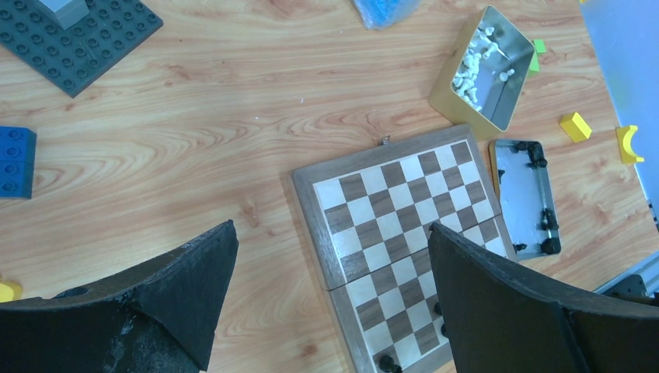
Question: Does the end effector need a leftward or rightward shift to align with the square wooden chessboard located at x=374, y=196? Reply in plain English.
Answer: Hmm, right.

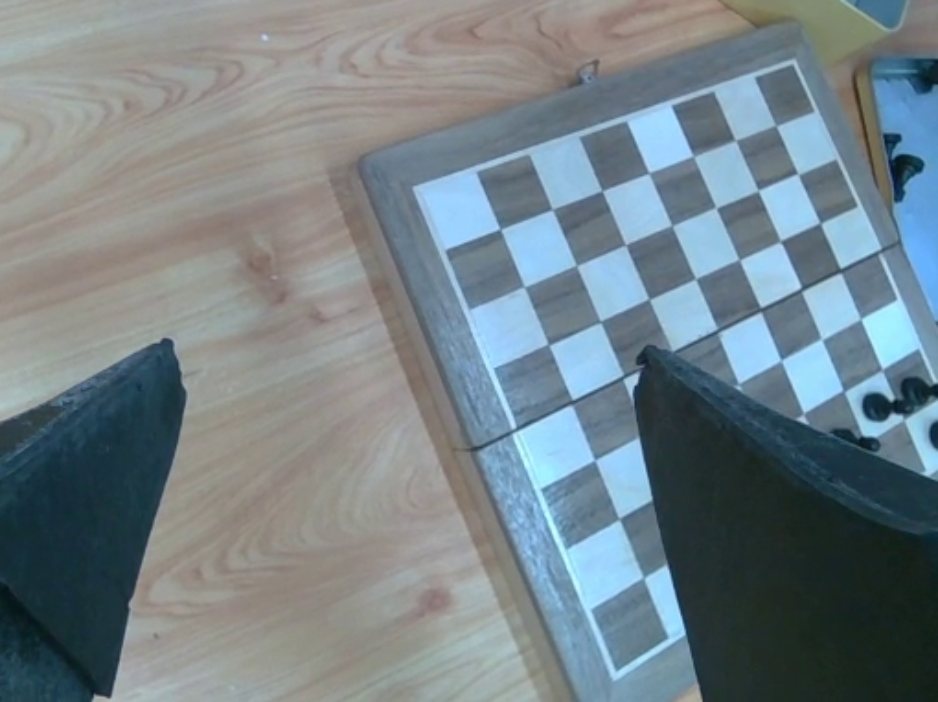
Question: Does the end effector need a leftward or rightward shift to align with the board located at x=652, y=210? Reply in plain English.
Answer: Hmm, right.

